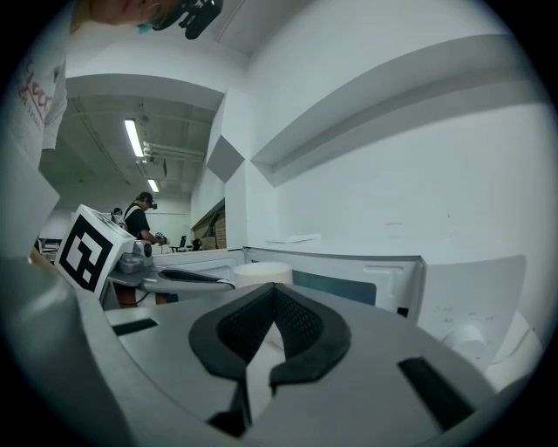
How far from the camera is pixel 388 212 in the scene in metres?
0.353

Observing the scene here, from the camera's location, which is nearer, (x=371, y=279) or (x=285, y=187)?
(x=371, y=279)

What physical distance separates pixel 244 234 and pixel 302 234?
0.307 metres

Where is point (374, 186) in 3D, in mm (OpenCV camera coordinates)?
(327, -116, 384)

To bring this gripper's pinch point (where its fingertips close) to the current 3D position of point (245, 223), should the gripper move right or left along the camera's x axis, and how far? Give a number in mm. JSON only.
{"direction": "left", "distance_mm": 171}

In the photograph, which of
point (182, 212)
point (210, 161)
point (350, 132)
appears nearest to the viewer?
point (350, 132)

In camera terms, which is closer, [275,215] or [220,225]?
[275,215]

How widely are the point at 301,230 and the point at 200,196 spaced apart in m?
2.736

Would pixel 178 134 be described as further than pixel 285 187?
Yes

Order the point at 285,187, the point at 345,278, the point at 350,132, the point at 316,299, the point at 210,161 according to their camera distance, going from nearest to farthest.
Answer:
the point at 316,299
the point at 345,278
the point at 350,132
the point at 285,187
the point at 210,161

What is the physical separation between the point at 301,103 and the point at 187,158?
312.1 centimetres

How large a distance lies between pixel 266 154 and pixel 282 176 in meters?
0.156

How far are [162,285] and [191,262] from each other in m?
0.160

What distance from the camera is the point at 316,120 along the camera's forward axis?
0.444m

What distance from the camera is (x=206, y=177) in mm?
2110

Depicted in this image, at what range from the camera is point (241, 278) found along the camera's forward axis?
5.49 inches

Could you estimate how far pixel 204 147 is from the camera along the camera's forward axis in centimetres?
254.3

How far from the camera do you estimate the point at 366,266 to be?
0.413 feet

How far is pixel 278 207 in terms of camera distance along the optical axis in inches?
30.57

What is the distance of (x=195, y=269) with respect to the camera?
0.814 ft

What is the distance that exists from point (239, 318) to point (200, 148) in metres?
3.525

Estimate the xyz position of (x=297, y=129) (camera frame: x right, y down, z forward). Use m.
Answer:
(0.083, -0.393, 0.502)

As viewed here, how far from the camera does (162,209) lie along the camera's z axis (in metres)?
4.119

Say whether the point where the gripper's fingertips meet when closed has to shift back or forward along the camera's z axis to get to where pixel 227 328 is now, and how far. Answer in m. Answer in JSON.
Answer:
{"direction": "back", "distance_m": 0.051}

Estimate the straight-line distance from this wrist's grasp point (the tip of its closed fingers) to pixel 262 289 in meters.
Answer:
0.013

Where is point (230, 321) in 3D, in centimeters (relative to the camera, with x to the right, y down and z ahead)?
(-2.5, 5.4, 5.7)

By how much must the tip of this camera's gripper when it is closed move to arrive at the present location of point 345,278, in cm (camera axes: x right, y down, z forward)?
(9.0, 1.9, 3.8)
